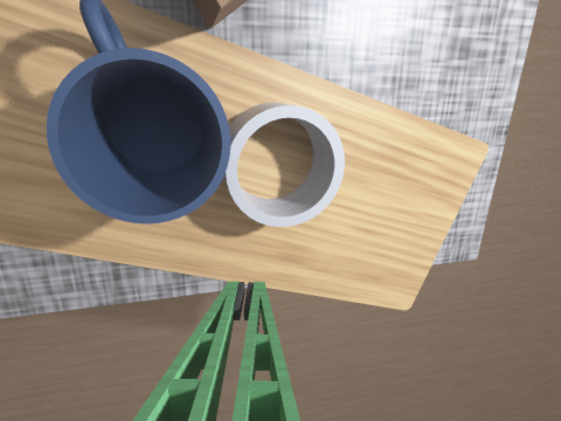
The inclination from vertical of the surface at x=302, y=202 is 0 deg.
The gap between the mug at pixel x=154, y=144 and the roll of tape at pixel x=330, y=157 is 0.7cm.
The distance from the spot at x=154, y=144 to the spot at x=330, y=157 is 13.9cm.
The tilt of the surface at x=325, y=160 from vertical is 0 deg.
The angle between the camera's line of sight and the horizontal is 65 deg.
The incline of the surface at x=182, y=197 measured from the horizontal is 89 deg.
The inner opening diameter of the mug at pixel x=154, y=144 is 8.3cm.
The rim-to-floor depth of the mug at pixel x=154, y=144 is 9.0cm.
